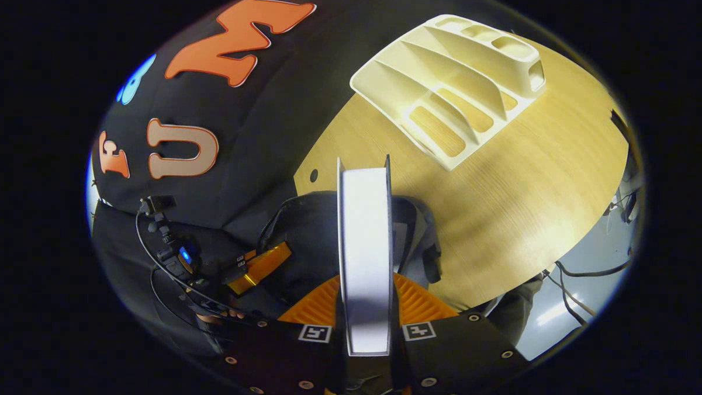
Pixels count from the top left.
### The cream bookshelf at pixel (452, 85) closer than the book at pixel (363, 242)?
No

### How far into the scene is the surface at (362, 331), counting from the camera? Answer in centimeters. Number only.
10.5

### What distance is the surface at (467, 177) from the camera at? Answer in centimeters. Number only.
29.7

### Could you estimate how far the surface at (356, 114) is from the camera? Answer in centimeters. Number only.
55.4

